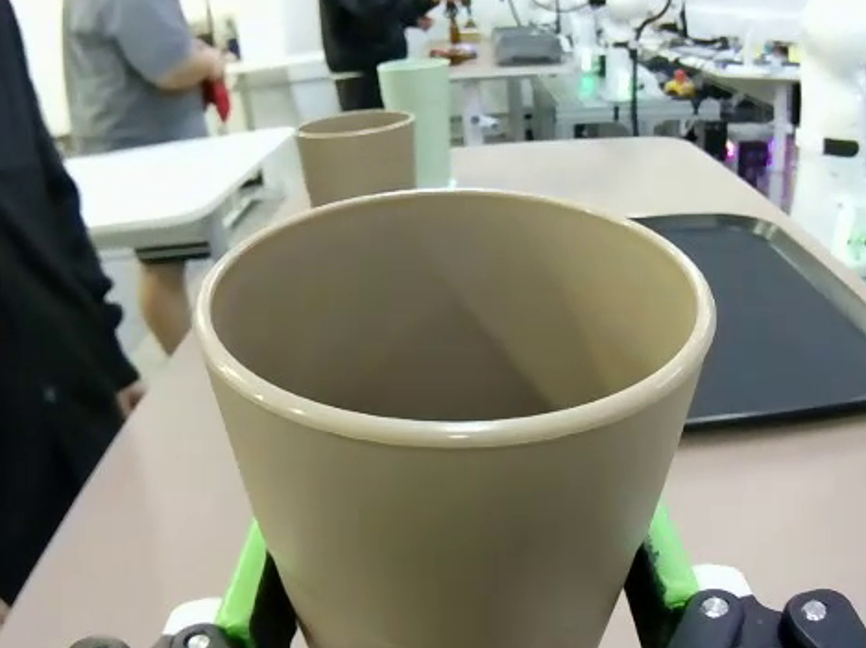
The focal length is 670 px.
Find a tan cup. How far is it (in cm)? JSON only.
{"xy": [353, 154], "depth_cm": 42.9}
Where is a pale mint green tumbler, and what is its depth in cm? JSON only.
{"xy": [414, 85], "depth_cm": 74.5}
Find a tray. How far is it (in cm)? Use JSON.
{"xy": [800, 349], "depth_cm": 41.6}
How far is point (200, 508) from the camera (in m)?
0.335
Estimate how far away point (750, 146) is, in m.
2.791
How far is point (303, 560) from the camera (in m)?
0.089
